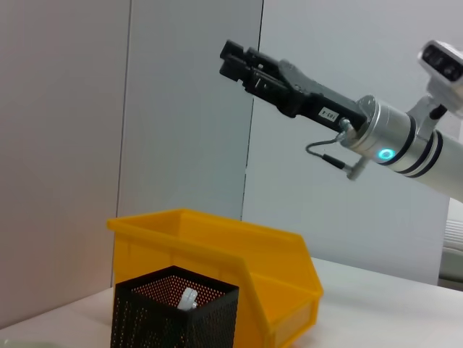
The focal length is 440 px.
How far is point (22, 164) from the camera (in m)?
0.484
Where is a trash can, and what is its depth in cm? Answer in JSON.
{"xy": [210, 317], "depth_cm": 32.9}
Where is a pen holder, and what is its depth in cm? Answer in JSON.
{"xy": [174, 312], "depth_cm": 31.1}
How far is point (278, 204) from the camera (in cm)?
95.5
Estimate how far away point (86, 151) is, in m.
0.562
